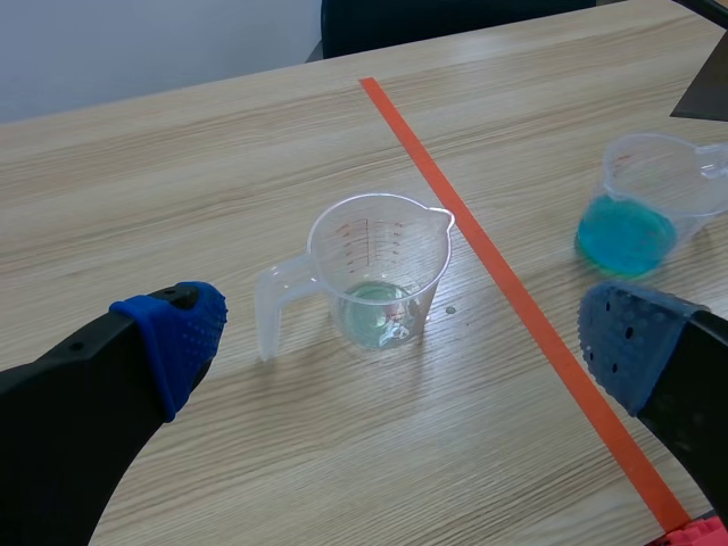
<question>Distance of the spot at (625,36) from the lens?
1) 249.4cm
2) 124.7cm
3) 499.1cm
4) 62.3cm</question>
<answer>4)</answer>
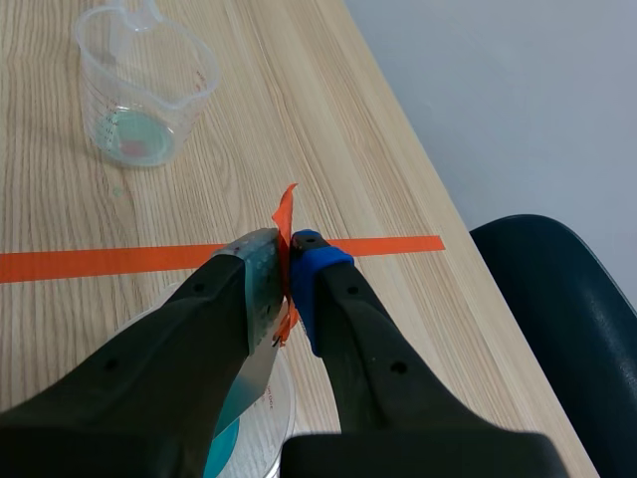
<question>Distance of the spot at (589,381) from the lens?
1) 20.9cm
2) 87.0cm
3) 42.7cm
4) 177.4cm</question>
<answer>3)</answer>
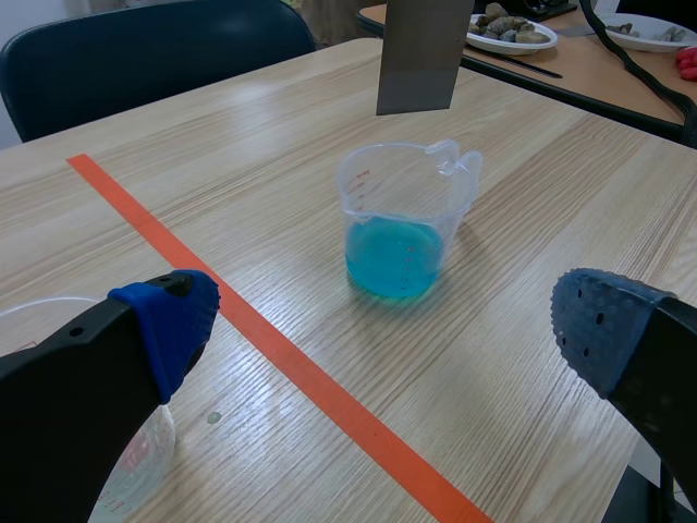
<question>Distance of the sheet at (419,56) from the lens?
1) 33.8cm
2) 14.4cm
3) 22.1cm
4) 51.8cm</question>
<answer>3)</answer>
